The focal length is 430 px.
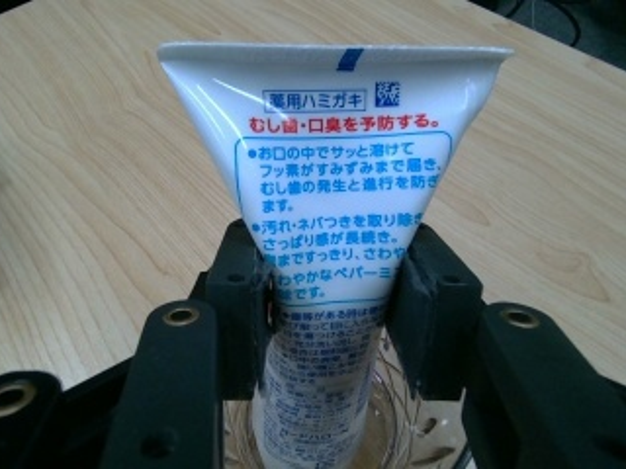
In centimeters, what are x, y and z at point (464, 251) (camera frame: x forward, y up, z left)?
(23.4, -0.9, -8.1)

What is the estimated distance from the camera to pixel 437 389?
0.081 m

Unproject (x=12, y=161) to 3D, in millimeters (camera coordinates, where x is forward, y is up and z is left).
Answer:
(276, 50, 203)

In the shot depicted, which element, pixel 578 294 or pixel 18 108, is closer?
pixel 578 294

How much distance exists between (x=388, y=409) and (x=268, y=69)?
15.9 centimetres

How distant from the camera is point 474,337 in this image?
76 millimetres

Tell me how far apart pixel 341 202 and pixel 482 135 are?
0.231m

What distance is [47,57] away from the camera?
1.102 feet

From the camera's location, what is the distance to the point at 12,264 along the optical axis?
9.16 inches

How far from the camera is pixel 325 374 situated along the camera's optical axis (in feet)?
0.305

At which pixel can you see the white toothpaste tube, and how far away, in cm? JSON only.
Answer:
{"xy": [331, 196], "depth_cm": 8.1}

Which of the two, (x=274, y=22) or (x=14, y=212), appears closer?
(x=14, y=212)

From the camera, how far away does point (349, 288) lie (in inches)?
3.38

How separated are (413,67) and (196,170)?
0.214 metres

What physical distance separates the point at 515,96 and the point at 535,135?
0.037 meters

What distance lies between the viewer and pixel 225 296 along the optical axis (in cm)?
7.3

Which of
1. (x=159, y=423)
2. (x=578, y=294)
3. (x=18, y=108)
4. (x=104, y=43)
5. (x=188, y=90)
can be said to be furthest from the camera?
(x=104, y=43)

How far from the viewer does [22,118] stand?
0.978ft
